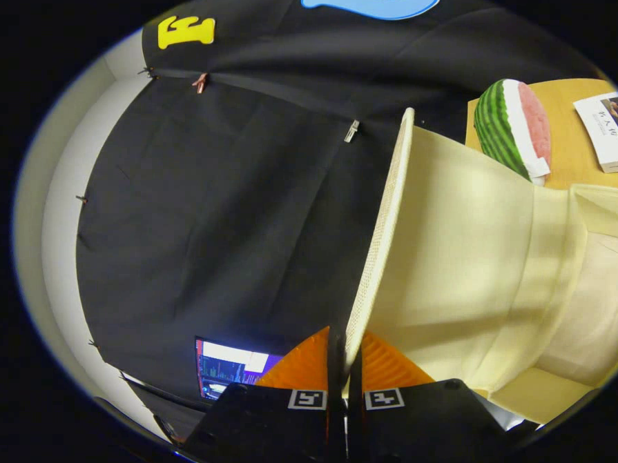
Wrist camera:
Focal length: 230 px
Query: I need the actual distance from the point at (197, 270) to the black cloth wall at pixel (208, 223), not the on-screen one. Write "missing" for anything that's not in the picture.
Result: 8.6 inches.
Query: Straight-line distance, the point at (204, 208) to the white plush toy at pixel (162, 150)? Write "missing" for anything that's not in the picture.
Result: missing
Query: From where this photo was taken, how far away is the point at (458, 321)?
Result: 6.0 inches.
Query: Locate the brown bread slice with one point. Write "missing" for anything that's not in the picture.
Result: missing
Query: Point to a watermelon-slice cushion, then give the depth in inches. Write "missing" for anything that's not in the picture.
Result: (512, 130), 9.0 inches
